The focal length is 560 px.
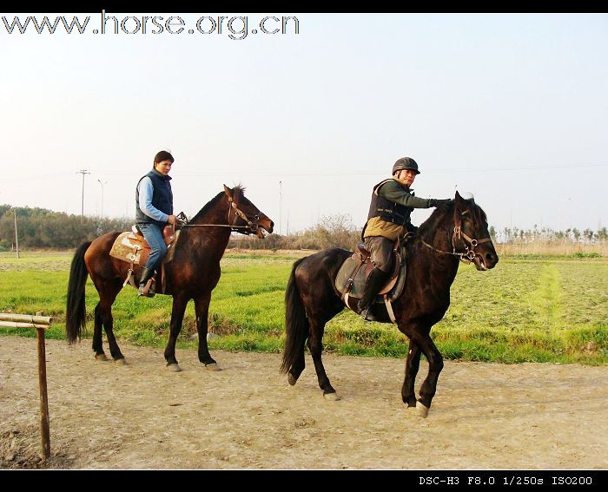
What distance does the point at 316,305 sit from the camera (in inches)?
279

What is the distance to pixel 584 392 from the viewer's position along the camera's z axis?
697cm

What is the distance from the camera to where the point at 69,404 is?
20.8ft

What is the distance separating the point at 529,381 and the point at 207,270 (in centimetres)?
476

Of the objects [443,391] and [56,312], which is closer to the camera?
[443,391]

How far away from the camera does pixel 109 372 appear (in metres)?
8.07

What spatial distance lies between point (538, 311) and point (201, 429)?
11799 mm

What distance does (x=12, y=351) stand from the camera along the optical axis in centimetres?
949

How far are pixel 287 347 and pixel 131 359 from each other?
307cm

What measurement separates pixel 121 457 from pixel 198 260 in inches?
152

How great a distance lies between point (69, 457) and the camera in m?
4.71

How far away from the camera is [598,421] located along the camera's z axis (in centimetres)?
579

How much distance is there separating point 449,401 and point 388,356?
279 cm

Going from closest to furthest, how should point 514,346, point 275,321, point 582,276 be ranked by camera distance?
point 514,346, point 275,321, point 582,276

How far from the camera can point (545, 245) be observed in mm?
49031

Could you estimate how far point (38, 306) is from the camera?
1499cm

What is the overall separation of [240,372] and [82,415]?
260 cm

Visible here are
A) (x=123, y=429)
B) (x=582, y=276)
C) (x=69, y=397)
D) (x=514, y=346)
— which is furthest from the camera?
(x=582, y=276)

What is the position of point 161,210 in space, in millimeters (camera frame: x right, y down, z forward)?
(-2172, -545, 8570)

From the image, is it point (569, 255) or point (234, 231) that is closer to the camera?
point (234, 231)

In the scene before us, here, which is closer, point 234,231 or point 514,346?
point 234,231

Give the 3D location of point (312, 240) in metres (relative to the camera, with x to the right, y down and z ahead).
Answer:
(0.78, -0.49, 52.69)

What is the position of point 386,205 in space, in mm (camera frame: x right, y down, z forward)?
(962, -473, 6496)
